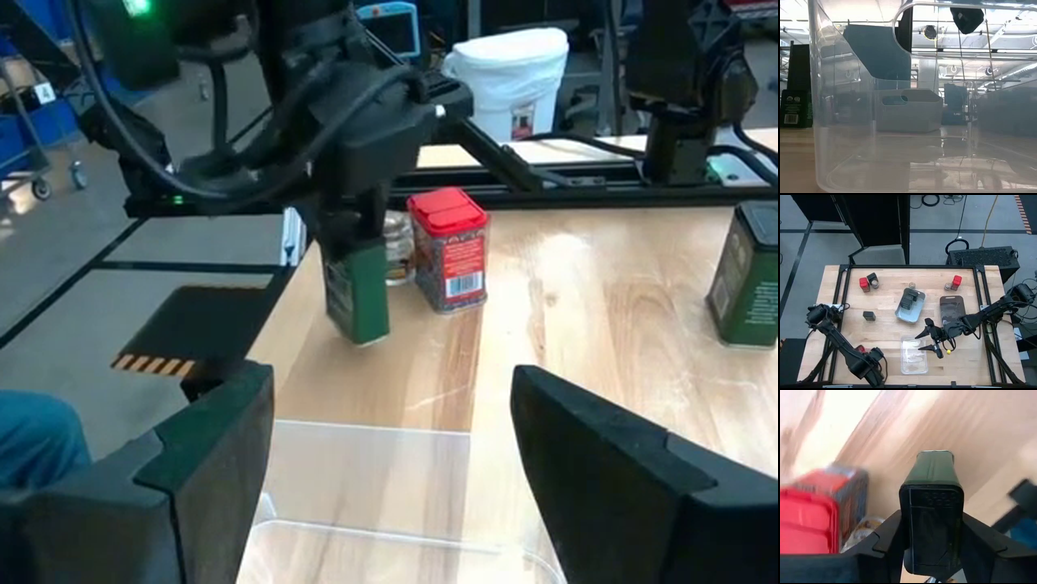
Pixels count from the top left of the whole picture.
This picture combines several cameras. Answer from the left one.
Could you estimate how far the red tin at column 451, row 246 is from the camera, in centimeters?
About 40.3cm.
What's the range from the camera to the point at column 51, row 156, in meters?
I'd say 3.506m.
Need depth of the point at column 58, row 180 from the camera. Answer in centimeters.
I'd estimate 337.3cm.
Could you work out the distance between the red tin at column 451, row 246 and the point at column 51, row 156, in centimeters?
They're about 405.5cm apart.
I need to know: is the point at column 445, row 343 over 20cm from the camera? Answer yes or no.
yes
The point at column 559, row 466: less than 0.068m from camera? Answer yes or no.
no
